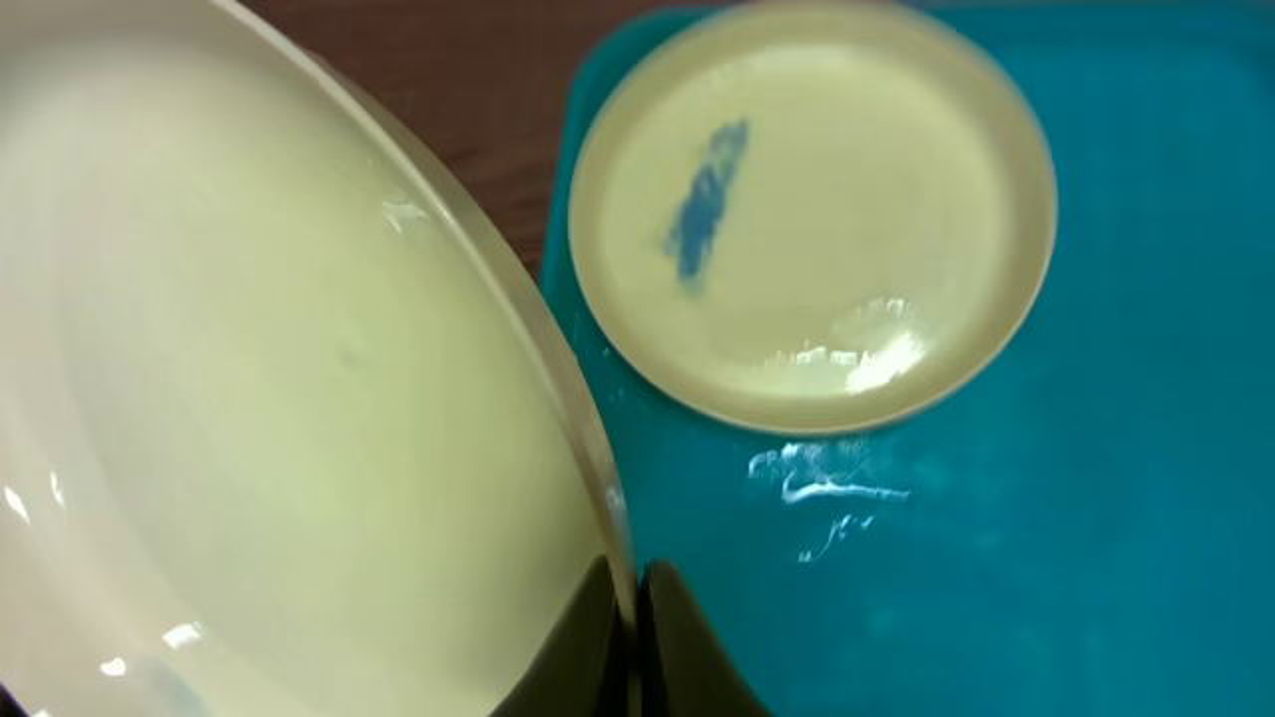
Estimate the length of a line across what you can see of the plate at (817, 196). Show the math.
Actual span: about 18.7 cm
Edges: (570, 219), (1054, 219)
Apparent span = 1054 - 570 = 484 px
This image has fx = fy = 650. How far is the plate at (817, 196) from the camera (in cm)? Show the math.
Distance = focal length * actual span / apparent span = 650 * 18.7 / 484 = 25.1 cm
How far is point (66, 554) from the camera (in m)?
0.140
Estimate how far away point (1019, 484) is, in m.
0.236
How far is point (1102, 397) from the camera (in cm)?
23.8
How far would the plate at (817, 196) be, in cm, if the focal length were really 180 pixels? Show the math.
Distance = focal length * actual span / apparent span = 180 * 18.7 / 484 = 7.0 cm
